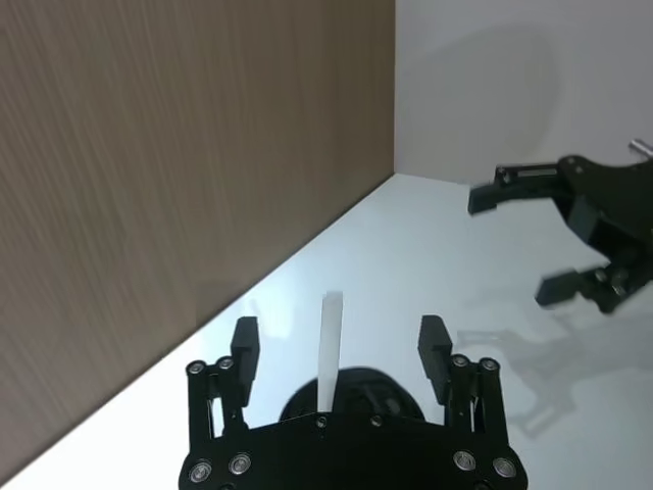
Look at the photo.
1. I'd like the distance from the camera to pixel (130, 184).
about 347 mm
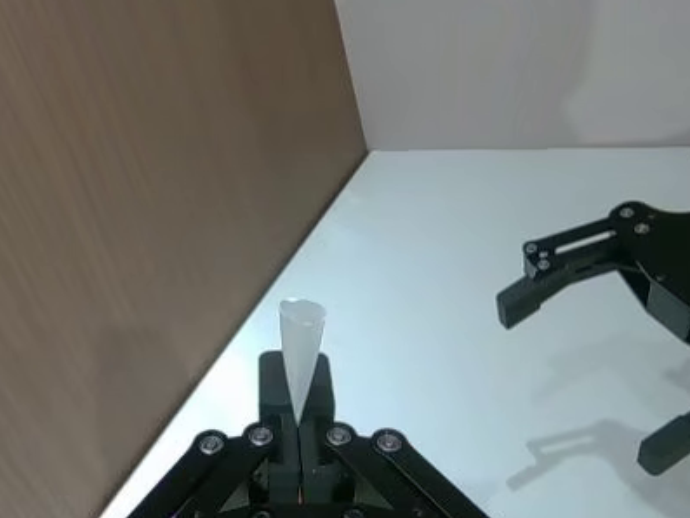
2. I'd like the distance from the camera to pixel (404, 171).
about 858 mm
